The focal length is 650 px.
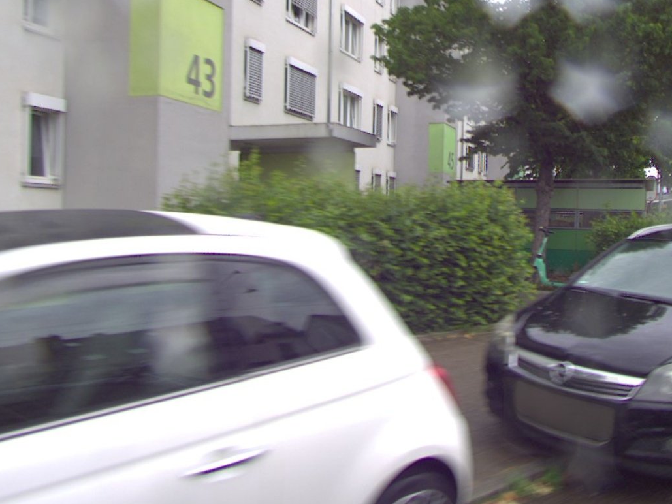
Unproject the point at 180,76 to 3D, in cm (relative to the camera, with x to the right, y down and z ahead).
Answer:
(-279, -307, 1190)

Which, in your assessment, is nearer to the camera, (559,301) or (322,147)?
(559,301)

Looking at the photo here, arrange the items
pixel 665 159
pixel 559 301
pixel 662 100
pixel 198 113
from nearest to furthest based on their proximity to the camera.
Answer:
pixel 559 301 → pixel 198 113 → pixel 662 100 → pixel 665 159

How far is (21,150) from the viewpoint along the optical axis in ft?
38.3

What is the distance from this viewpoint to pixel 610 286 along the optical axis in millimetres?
4820

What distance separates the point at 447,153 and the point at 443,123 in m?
1.26

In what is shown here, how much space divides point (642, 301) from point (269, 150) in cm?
1122

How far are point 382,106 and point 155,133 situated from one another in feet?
51.2

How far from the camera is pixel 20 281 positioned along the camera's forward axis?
67.9 inches

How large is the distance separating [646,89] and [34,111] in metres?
11.3

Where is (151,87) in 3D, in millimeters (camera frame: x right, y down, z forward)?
(-3196, -2763, 11510)

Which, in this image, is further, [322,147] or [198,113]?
[322,147]

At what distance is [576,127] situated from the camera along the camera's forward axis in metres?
13.2

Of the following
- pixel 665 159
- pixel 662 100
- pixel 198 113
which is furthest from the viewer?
pixel 665 159

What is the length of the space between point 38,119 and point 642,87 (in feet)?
37.3

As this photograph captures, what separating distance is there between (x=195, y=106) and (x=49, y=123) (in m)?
2.69

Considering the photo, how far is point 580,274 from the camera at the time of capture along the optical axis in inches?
200

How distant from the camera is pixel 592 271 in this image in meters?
5.11

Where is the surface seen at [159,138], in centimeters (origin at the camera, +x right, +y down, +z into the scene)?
(-304, -192, 1150)

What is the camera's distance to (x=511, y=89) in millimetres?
12529

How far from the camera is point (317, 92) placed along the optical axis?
2104cm

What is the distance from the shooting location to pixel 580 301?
4.42 meters

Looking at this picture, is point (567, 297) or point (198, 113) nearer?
point (567, 297)
